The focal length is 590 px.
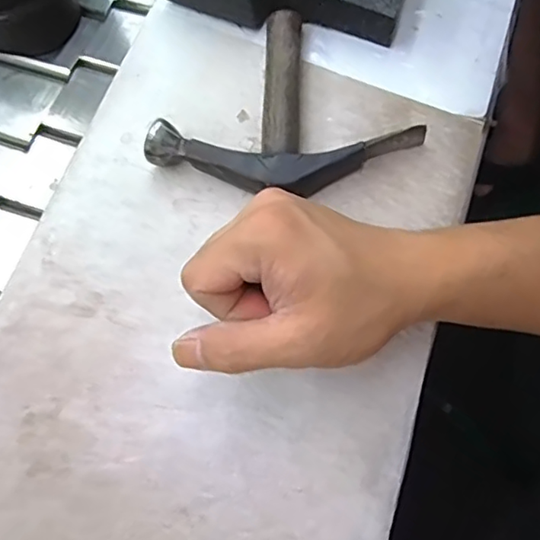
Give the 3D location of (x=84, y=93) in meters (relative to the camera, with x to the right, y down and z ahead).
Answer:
(-0.145, -0.141, 0.477)

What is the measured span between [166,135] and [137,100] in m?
0.059

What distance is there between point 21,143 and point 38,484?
0.255 m

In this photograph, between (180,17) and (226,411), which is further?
(180,17)

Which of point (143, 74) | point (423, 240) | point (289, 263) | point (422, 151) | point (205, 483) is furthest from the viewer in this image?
point (143, 74)

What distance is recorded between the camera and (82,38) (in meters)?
0.500

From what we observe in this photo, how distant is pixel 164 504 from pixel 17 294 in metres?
0.150

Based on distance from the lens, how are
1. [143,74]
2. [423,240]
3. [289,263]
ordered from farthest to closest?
1. [143,74]
2. [423,240]
3. [289,263]

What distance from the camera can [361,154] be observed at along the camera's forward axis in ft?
1.160

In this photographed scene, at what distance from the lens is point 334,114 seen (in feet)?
1.258

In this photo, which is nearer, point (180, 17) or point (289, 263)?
point (289, 263)

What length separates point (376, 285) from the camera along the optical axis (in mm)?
276

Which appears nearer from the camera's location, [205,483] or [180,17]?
[205,483]

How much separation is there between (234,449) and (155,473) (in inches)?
1.70

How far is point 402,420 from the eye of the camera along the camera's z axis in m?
0.327

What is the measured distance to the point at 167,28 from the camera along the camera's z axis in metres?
0.419

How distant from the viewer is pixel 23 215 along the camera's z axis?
0.449m

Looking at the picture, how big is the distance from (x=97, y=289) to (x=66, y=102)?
19.0cm

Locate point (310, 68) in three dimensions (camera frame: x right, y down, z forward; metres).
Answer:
(0.028, -0.139, 0.395)

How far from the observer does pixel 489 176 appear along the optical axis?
0.992 m

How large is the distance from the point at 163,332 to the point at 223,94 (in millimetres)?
162

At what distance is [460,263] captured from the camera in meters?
0.287

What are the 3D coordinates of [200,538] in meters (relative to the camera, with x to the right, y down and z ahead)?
(-0.034, 0.138, 0.323)
